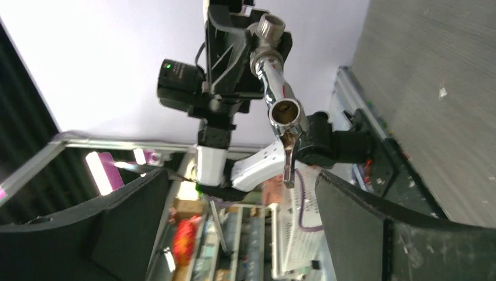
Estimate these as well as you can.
How far should the hand move laterally to line up with the silver faucet? Tell me briefly.
Roughly 3.4 cm right.
how far is the silver faucet in front of gripper along the direction its pointing
Tell me briefly.
Roughly 4.5 cm.
